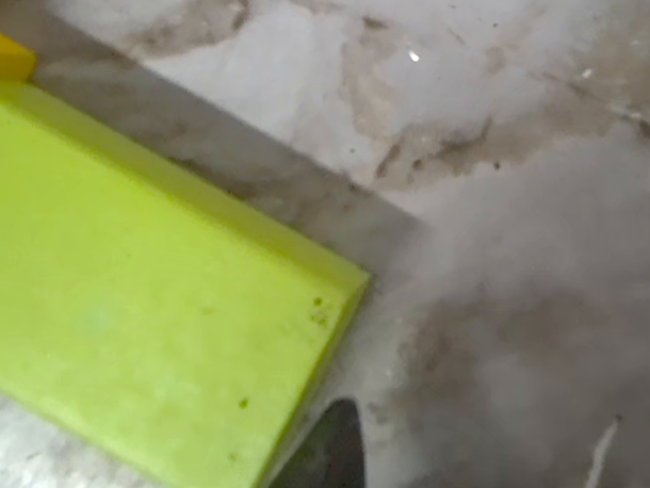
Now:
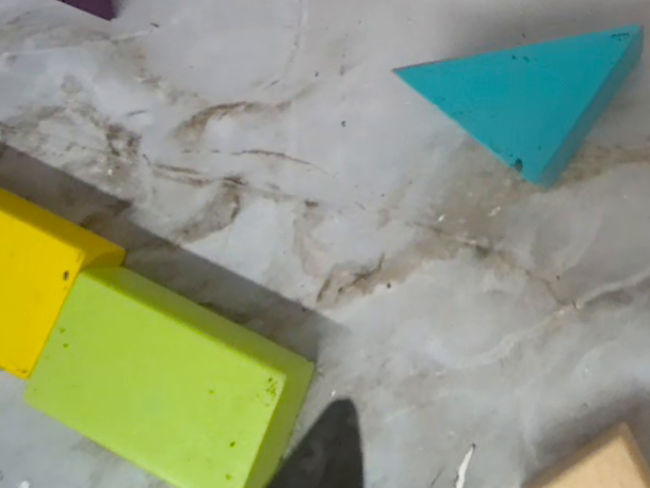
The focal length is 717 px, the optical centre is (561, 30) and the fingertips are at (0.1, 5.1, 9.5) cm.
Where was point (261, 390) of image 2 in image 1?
[302, 317]
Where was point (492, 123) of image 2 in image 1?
out of view
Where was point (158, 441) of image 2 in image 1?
[101, 386]
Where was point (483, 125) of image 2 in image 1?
out of view
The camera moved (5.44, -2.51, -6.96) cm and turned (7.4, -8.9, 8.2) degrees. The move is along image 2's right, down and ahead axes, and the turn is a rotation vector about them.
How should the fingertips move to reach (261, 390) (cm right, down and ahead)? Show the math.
Same point in image 1: (302, 317)
Lens distortion: small
With the camera's turn undone = (302, 317) rotated by (-7.4, 8.9, -8.2) degrees = (460, 445)
Disparity in x = 460 - 261 = 199 px
Pixels from centre = 460 - 561 = -101 px
Depth = (focal length * move right - pixels from centre * move ahead) / disparity = (717 * 5.44 - (-101) * (-6.96)) / 199 = (3900.48 - 702.96) / 199 = 3197.52 / 199 = 16.1 cm
Right of the camera ≈ -6.8 cm
Down from the camera ≈ 7.5 cm
Offset = (right, down, depth) - fingertips = (-6.8, 7.5, 16.1) - (0.1, 5.1, 9.5) = (-6.9, 2.4, 6.6) cm
Between the fingers? no
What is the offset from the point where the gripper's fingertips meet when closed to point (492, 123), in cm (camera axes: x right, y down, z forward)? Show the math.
Same point in image 1: out of view, so can't triangulate
Depth ≈ 15.7 cm
Right of the camera = (x - centre x) * depth / focal length = (492 - 561) * 15.7 / 717 = -1.5 cm
Down from the camera = (y - centre y) * depth / focal length = (123 - 30) * 15.7 / 717 = 2.0 cm
Offset = (right, down, depth) - fingertips = (-1.5, 2.0, 15.7) - (0.1, 5.1, 9.5) = (-1.6, -3.1, 6.2) cm
Between the fingers? no
